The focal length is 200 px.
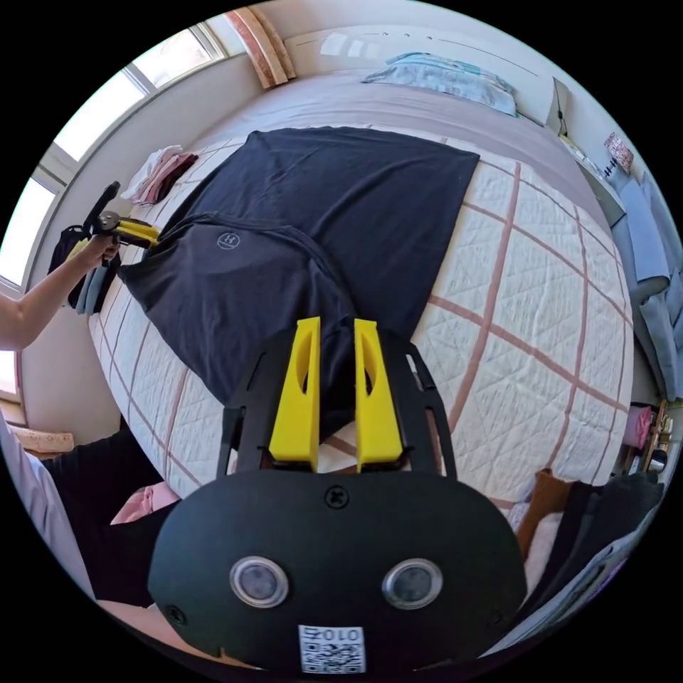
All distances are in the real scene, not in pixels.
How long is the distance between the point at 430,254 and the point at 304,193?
207 mm

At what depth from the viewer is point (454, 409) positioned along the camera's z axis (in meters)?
0.17

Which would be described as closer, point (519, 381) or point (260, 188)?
point (519, 381)

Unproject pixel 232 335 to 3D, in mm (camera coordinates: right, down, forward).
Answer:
(-129, -14, 211)

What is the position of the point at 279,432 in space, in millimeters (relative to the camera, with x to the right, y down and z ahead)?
(-23, 30, 65)

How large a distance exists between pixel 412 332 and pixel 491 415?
0.12 m

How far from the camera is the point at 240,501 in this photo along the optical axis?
1.59 inches

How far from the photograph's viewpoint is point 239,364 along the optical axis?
0.666 feet

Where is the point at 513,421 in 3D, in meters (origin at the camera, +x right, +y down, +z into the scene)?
(0.178, 0.078, 0.153)

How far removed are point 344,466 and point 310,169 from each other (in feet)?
1.39

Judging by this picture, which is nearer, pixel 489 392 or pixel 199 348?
pixel 489 392

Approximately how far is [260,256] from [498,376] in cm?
31.0

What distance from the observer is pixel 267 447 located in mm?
60

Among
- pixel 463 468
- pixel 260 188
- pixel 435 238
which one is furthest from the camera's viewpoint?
pixel 260 188

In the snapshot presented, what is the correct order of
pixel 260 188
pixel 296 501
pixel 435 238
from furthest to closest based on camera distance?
pixel 260 188 > pixel 435 238 > pixel 296 501

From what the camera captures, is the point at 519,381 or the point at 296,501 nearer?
the point at 296,501

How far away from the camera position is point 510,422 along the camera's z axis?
15.3 centimetres

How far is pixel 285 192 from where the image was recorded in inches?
9.81

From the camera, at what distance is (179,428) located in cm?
21.3

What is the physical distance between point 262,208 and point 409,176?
23.0 cm

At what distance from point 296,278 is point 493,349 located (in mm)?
226

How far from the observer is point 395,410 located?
0.07 metres

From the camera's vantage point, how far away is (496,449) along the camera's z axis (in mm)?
152
